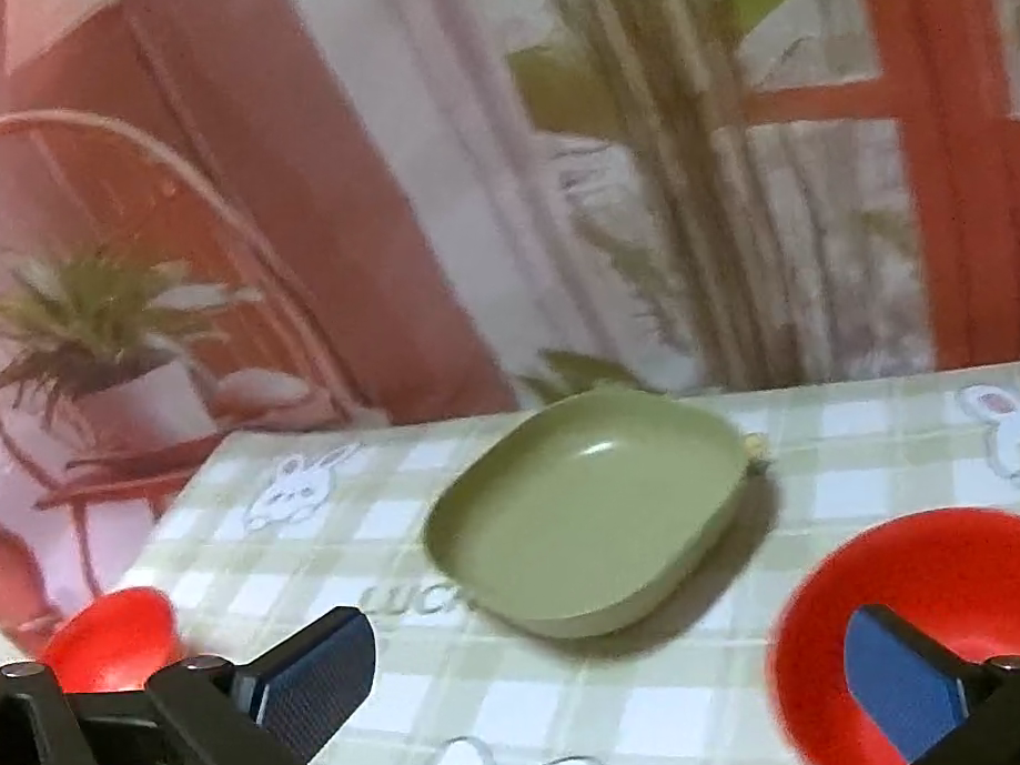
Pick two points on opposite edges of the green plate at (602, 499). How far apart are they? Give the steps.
Real size ≈ 14.4 cm
Edge pixels: (488, 611), (692, 406)
Size in the image = √((692 − 488)² + (611 − 406)²) = 289 px
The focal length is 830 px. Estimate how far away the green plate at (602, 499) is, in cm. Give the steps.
Distance from the camera = focal length × real size / size in the image = 830 × 14.4 / 289 = 41.4 cm
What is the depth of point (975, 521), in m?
0.268
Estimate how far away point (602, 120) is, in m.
0.425
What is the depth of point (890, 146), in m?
0.394
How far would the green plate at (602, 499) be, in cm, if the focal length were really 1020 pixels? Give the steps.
Distance from the camera = focal length × real size / size in the image = 1020 × 14.4 / 289 = 50.8 cm
